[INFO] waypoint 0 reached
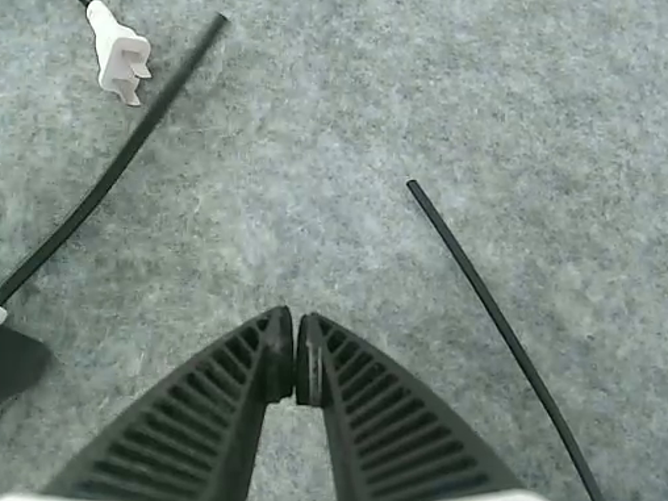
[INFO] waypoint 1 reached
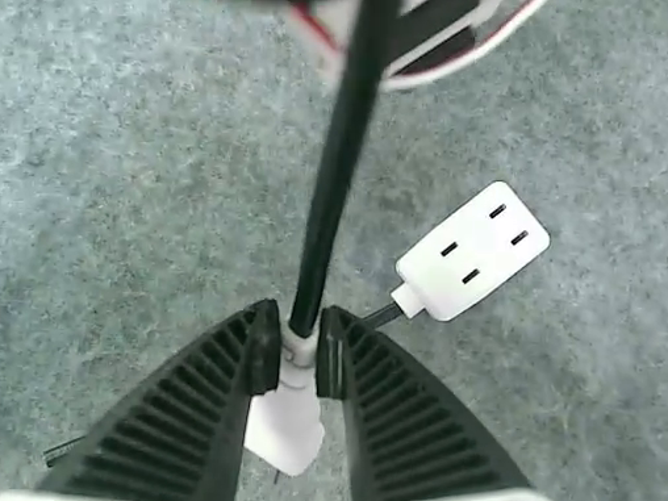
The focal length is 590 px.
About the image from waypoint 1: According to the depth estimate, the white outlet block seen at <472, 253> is 0.207 m from the camera.
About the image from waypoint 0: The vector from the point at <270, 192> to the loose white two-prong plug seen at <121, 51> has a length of 0.075 m.
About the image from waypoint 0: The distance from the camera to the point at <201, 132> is 0.232 m.
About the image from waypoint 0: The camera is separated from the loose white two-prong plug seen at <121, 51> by 0.219 m.
